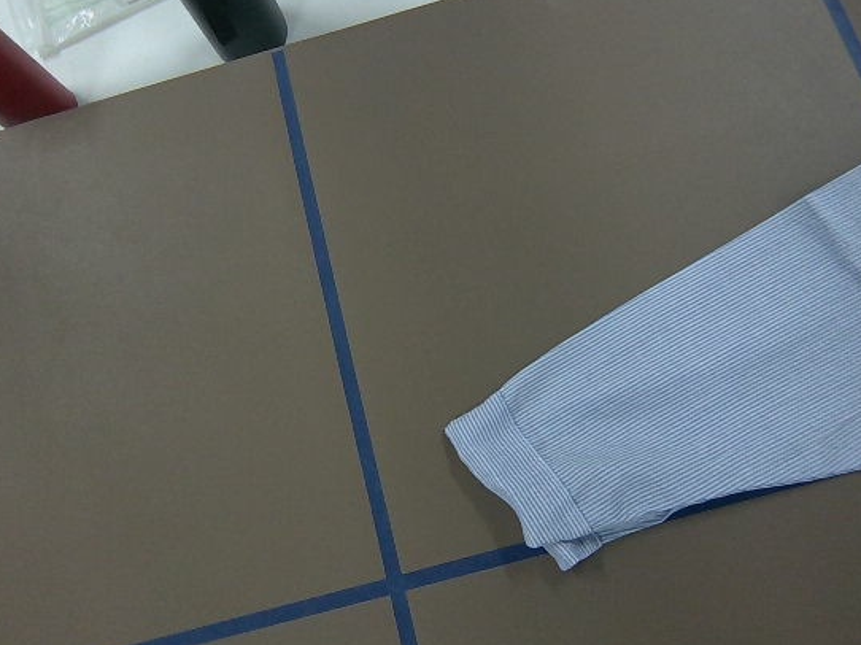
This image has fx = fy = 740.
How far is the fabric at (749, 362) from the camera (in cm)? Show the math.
Physical span ≈ 15.2 cm
Edges: (694, 265), (816, 479)
Span in the image = √((816 − 694)² + (479 − 265)²) = 246 px
Depth = focal length × physical span ÷ span in the image = 740 × 15.2 ÷ 246 = 45.7 cm
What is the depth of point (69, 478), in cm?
50.0
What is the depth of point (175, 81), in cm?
57.0
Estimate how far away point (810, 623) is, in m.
0.432
